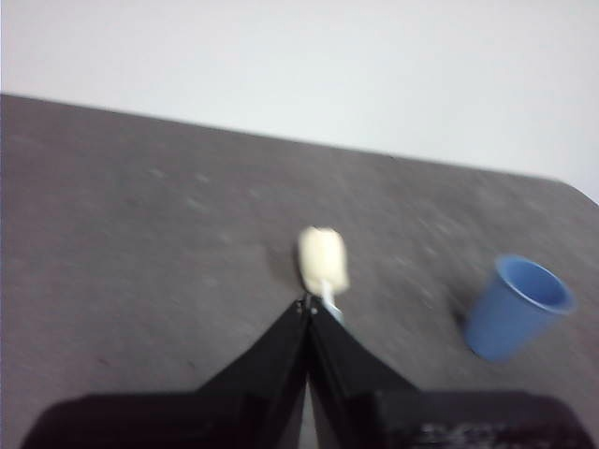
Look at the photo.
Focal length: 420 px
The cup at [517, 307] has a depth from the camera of 434 millimetres.
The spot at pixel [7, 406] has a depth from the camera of 315 millimetres.
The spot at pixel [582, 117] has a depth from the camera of 956 millimetres.
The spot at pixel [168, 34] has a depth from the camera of 676 millimetres.
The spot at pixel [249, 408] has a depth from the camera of 60 millimetres.
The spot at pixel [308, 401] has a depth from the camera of 389 millimetres.
